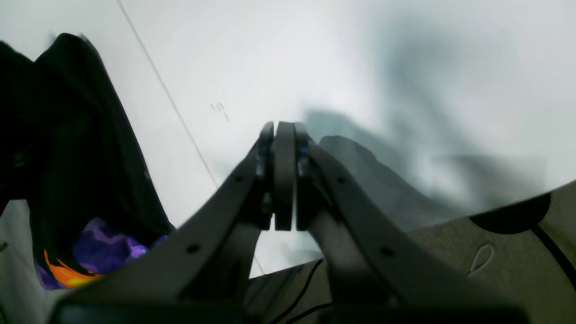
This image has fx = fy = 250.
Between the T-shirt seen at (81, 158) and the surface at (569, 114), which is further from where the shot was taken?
The T-shirt seen at (81, 158).
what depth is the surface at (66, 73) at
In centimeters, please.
22.3 centimeters.
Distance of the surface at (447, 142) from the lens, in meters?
0.128 meters.
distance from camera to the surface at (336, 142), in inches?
5.9 inches.
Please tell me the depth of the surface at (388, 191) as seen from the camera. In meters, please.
0.144 meters.
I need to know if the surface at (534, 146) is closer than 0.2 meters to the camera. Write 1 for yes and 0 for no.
1
